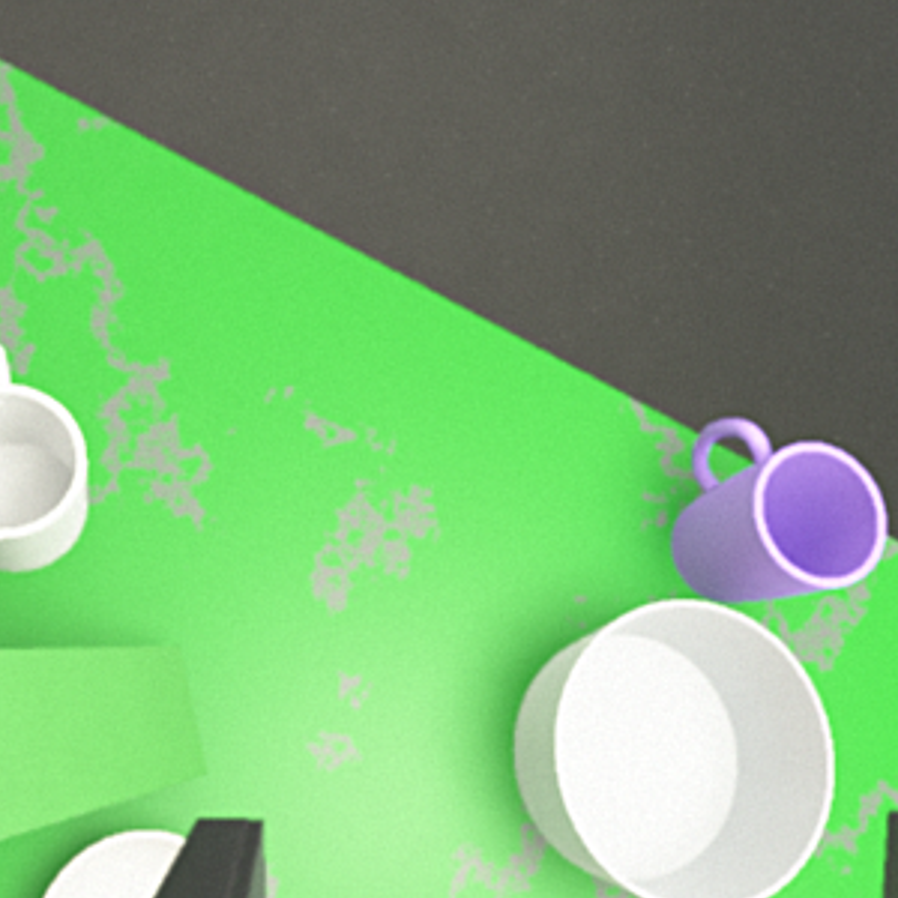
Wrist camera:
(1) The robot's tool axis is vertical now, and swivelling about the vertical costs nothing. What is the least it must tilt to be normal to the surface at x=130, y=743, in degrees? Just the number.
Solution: 62
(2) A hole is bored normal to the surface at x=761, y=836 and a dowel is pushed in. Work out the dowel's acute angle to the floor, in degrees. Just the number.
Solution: 6
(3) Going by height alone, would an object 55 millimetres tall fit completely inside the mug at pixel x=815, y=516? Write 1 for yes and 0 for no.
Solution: 1
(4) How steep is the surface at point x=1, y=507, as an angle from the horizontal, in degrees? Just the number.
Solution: 0
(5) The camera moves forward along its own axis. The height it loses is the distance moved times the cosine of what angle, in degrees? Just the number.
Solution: 24
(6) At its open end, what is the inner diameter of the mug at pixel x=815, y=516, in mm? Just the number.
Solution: 77
